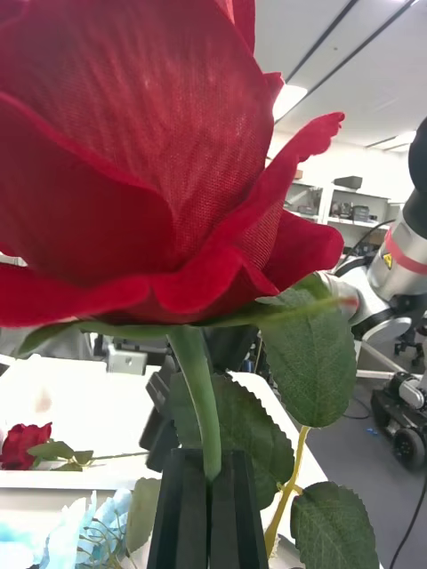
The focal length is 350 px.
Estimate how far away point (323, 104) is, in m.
4.095
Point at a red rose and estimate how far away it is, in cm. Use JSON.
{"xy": [13, 451], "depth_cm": 55.2}
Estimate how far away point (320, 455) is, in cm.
196.4
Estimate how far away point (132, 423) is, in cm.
75.8
